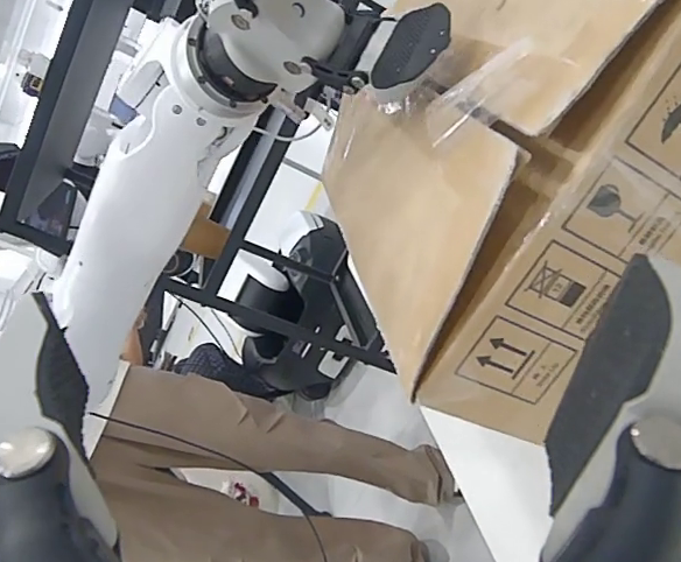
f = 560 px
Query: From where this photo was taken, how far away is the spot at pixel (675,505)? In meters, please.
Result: 0.069m
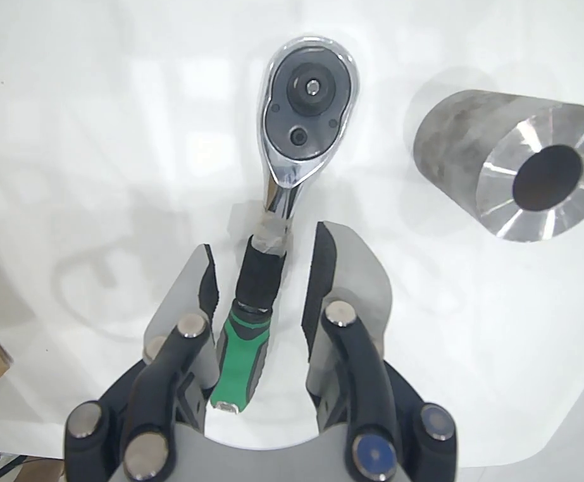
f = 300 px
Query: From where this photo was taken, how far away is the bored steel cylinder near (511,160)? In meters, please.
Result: 0.084m
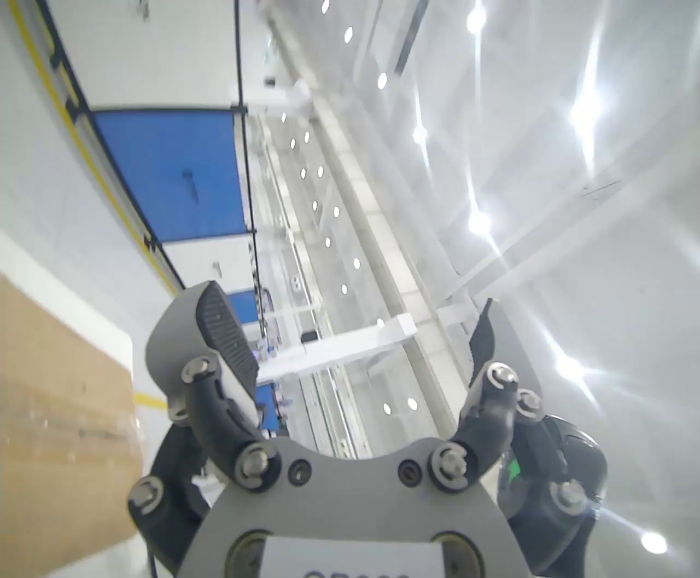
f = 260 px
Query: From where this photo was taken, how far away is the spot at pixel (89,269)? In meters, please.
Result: 1.626m
